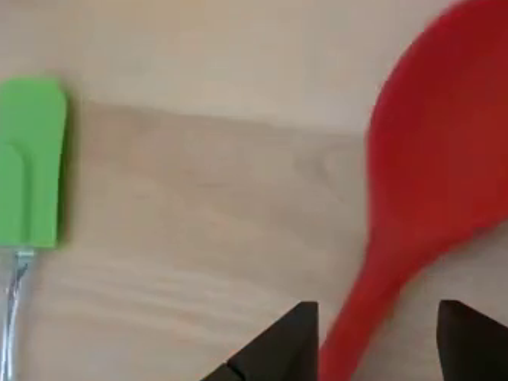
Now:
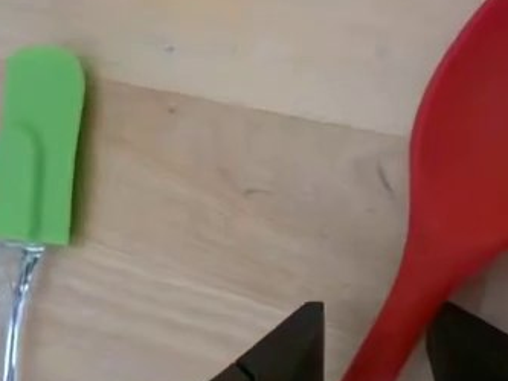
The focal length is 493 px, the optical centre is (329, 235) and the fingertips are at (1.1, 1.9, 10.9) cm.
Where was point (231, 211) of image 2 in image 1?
[203, 207]
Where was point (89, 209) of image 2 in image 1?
[74, 215]
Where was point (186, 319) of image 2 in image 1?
[169, 304]
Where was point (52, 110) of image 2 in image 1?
[38, 130]
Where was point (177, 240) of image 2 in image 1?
[156, 235]
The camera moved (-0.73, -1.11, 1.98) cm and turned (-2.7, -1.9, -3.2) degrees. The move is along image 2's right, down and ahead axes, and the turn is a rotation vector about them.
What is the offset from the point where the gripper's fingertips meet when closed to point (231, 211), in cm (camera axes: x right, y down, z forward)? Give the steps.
Match in image 1: (203, 207)
Lens distortion: small
Corrected for the turn = (203, 207) rotated by (2.7, 1.9, 3.2) degrees = (222, 177)
Shift in y = 177 − 211 = -34 px
Pixels from centre = 177 − 235 = -58 px
Depth = (focal length × move down − pixels from centre × move ahead) ÷ shift = (493 × (-1.11) − (-58) × 1.98) ÷ (-34) = (-547.23 − (-114.84)) ÷ (-34) = -432.39 ÷ (-34) = 12.7 cm
Right of the camera = (x − centre x) × depth ÷ focal length = (231 − 329) × 12.7 ÷ 493 = -2.5 cm
Down from the camera = (y − centre y) × depth ÷ focal length = (211 − 235) × 12.7 ÷ 493 = -0.6 cm
From the fingertips = (right, down, depth) − fingertips = (-2.5, -0.6, 12.7) − (1.1, 1.9, 10.9) = (-3.6, -2.5, 1.8) cm
Is that point where the fingertips would close? no
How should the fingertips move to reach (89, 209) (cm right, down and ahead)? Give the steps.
Match in image 1: (74, 215)
Lens distortion: small
Corrected for the turn = (74, 215) rotated by (2.7, 1.9, 3.2) degrees = (96, 179)
Shift in y = 179 − 209 = -30 px
Pixels from centre = 179 − 235 = -56 px
Depth = (focal length × move down − pixels from centre × move ahead) ÷ shift = (493 × (-1.11) − (-56) × 1.98) ÷ (-30) = (-547.23 − (-110.88)) ÷ (-30) = -436.35 ÷ (-30) = 14.5 cm
Right of the camera = (x − centre x) × depth ÷ focal length = (89 − 329) × 14.5 ÷ 493 = -7.1 cm
Down from the camera = (y − centre y) × depth ÷ focal length = (209 − 235) × 14.5 ÷ 493 = -0.8 cm
From the fingertips = (right, down, depth) − fingertips = (-7.1, -0.8, 14.5) − (1.1, 1.9, 10.9) = (-8.2, -2.7, 3.6) cm
Is that point where the fingertips would close? no
